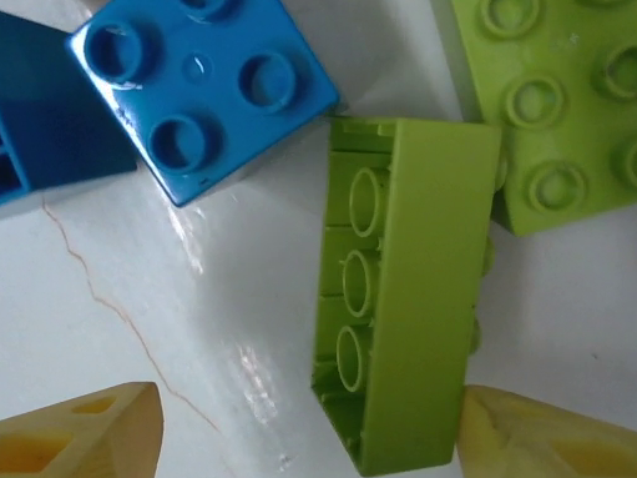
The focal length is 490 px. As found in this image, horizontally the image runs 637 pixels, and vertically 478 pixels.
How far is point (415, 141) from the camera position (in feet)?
0.25

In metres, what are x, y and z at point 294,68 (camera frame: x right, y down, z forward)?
(-0.004, -0.025, 0.072)

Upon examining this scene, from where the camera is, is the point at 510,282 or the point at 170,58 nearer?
the point at 170,58

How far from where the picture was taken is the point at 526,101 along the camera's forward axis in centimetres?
8.8

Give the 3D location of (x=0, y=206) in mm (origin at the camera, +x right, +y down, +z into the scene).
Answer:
(-53, -5, 80)

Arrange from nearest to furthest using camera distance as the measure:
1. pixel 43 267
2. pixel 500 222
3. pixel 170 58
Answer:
1. pixel 170 58
2. pixel 500 222
3. pixel 43 267

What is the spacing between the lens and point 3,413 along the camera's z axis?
136 millimetres

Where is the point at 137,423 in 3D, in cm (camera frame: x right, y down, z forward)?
(-3.1, 3.1, 8.2)

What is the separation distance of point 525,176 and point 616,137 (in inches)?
0.67

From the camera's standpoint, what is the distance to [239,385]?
5.00 inches

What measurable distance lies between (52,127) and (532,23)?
85 millimetres

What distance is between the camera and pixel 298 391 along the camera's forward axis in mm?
126

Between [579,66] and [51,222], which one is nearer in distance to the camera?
[579,66]

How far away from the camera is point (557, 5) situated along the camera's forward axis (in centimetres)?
8.4

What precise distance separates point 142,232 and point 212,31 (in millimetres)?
62

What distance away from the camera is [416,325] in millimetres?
86

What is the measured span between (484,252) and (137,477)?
7.0cm

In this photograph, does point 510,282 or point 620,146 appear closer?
point 620,146

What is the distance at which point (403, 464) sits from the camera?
9.2 centimetres

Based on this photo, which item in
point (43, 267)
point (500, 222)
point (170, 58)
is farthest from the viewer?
point (43, 267)

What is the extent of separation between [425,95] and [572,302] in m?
0.06

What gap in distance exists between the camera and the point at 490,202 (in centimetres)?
8.4

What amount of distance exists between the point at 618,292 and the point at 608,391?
2.5 cm
